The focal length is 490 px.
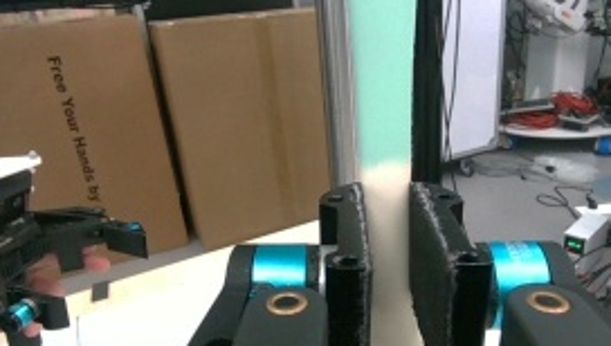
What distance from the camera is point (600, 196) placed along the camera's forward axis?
2.153 meters

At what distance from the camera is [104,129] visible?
1919 mm

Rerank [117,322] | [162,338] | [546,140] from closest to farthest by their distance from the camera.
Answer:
[162,338] < [117,322] < [546,140]

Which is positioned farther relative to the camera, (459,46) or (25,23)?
(459,46)

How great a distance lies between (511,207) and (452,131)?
54.1 cm

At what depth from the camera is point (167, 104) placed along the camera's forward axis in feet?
6.552

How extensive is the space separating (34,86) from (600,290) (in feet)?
6.618

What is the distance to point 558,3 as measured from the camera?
2603 mm

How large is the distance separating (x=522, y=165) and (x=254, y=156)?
1497 millimetres

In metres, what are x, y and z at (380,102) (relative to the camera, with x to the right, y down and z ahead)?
(0.015, -0.014, 0.099)

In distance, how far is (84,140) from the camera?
6.227 ft

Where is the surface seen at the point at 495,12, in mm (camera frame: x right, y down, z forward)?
(954, -804, 2447)

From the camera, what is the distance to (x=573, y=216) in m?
2.018

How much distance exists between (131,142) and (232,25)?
603mm

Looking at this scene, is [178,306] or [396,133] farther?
[178,306]

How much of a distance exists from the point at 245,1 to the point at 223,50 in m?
0.295

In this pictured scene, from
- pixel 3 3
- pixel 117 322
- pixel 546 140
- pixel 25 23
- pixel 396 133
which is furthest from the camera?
pixel 546 140

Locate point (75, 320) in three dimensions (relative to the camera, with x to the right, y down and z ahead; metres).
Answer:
(-0.271, 0.174, 0.580)

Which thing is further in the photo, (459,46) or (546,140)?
(546,140)

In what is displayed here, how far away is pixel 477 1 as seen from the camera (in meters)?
2.372

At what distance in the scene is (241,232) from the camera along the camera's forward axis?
2.177 meters

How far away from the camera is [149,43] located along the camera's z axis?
1958mm

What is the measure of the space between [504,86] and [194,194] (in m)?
2.035
